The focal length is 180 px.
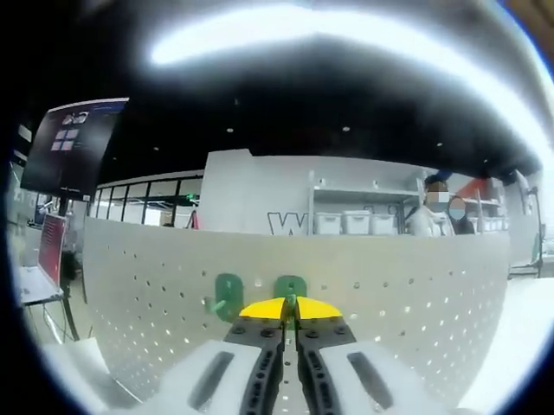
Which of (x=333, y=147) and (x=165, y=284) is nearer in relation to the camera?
(x=165, y=284)

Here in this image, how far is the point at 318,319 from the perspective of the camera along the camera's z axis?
7.9 cm

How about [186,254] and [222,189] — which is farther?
[222,189]

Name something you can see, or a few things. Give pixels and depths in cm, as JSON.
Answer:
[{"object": "green plastic hook", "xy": [289, 285], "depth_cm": 13.0}, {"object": "upright white pegboard", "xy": [407, 285], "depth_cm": 12.1}]

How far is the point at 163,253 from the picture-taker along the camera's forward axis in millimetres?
147

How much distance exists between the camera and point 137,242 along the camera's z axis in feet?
0.50

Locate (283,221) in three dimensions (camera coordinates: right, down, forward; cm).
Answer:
(-6.1, 14.1, 268.3)

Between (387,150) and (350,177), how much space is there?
817 millimetres

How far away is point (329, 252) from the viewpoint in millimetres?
134

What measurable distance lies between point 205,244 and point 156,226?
6.7cm

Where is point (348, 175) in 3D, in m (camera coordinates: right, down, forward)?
(0.955, -0.584, 2.733)

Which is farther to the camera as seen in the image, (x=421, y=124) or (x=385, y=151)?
(x=385, y=151)

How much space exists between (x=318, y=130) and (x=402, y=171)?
164.8 cm

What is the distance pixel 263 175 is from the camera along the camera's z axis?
283.2 cm

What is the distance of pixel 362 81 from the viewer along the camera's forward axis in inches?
60.64

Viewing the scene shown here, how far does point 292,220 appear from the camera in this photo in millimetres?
2679

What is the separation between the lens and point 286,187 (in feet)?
9.09

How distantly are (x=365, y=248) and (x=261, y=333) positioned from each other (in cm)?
10.2
